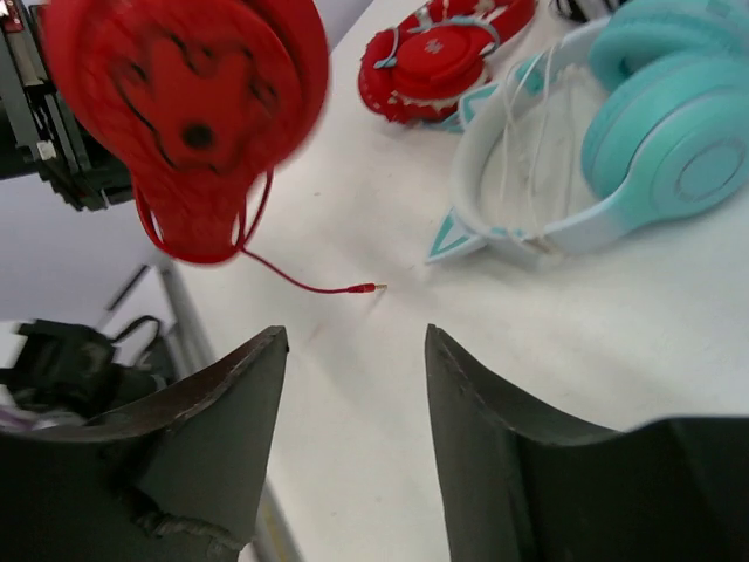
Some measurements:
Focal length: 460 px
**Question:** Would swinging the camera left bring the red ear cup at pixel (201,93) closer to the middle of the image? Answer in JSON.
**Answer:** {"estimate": "yes"}

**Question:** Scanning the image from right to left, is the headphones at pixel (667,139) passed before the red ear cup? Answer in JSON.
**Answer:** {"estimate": "yes"}

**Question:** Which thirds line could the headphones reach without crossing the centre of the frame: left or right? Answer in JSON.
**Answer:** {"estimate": "right"}

